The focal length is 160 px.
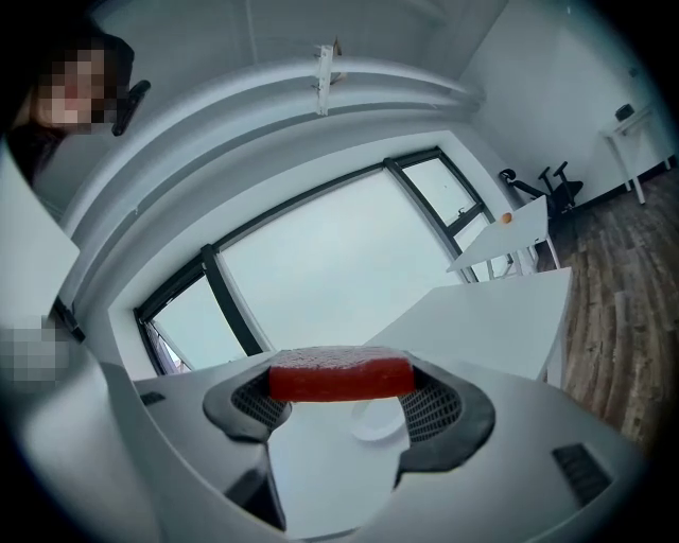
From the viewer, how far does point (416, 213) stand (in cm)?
132.6

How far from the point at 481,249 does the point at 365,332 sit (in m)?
0.93

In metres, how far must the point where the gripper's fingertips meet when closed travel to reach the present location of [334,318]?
0.99

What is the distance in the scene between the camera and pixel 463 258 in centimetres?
90.8

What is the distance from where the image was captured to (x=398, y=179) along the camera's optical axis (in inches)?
51.55

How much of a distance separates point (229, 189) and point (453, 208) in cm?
191.7

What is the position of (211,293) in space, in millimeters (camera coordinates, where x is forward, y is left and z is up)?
(1010, 977, -172)

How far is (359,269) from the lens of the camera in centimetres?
115.1

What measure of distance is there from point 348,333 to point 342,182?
116.9cm

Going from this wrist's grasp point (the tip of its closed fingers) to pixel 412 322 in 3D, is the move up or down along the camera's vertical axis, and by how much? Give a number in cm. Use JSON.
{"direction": "down", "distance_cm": 15.8}

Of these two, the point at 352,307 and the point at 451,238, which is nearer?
the point at 352,307

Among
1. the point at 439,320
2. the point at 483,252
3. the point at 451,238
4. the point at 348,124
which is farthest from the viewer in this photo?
the point at 451,238

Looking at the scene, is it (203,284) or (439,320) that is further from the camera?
(203,284)

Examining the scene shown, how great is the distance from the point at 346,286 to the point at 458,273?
3.429 feet

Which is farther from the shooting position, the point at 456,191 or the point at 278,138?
the point at 456,191

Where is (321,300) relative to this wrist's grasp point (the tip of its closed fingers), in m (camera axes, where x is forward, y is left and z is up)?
(0.964, 0.124, -0.153)

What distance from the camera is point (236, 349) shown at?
1.05 meters

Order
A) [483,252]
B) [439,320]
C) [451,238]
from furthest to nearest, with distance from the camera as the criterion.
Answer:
[451,238] > [483,252] > [439,320]

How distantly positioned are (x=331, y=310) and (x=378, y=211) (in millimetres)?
875

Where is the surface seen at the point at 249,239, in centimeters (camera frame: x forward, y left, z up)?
(108.3, 67.7, 23.2)

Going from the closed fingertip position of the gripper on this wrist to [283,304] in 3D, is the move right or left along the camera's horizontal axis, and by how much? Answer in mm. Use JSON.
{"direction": "left", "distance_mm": 379}

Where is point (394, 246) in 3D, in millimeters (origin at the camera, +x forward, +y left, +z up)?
(1230, -420, 190)

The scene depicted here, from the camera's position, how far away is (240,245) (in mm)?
1063

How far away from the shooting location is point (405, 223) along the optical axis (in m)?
1.29

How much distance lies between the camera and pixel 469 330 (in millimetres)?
337

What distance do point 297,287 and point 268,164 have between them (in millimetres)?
819

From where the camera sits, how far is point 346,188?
4.208 ft
